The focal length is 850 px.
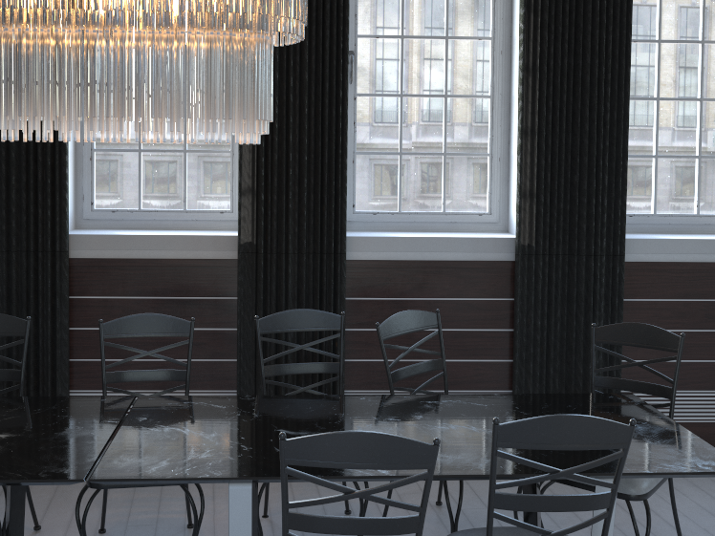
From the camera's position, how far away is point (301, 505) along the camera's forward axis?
2221mm

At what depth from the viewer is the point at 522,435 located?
2.34 metres

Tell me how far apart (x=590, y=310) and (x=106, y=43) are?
3.13m

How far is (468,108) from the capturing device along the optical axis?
16.5ft

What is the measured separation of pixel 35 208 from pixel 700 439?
11.2ft

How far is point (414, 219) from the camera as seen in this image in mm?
5050

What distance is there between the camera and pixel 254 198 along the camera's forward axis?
4.57 metres

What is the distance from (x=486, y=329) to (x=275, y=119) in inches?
65.2

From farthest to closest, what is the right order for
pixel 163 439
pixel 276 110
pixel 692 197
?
pixel 692 197
pixel 276 110
pixel 163 439

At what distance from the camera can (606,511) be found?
2.48m

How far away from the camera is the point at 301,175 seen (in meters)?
4.58

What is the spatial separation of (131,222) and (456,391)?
212 cm

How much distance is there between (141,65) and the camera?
288 centimetres

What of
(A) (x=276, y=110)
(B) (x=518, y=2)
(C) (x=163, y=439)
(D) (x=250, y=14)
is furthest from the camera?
(B) (x=518, y=2)

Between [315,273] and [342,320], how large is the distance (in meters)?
0.82

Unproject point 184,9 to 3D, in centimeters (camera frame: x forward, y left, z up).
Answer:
(256, 54, 80)

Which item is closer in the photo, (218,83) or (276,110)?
(218,83)

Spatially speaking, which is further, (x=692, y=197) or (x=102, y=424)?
(x=692, y=197)

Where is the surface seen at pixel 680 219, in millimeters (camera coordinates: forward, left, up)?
(5162, -1942, 297)

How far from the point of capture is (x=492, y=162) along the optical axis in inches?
198

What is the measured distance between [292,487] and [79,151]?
2.27 meters

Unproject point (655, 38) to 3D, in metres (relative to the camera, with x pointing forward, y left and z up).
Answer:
(5.05, -1.79, 1.38)
